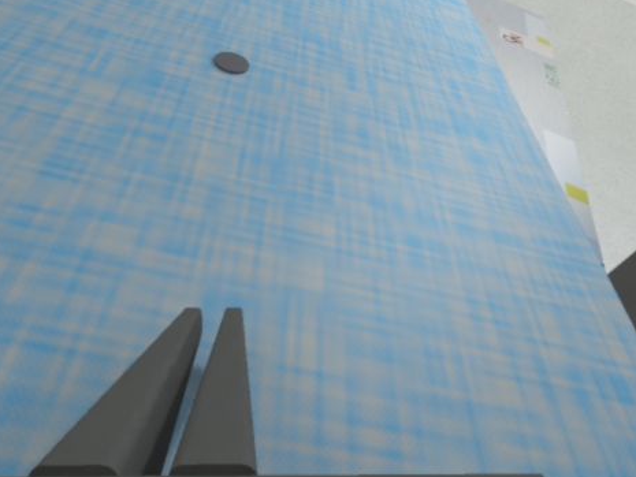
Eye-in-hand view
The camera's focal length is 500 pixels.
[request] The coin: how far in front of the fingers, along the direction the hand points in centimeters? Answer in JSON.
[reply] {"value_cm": 14.1}
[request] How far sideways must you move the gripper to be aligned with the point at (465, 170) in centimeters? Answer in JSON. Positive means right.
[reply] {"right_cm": 12.4}
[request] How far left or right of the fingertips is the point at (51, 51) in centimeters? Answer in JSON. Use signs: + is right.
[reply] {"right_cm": -9.5}
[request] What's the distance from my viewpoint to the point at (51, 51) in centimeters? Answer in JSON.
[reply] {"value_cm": 25.0}
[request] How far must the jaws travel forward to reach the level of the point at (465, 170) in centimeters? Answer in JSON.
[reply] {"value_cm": 12.2}
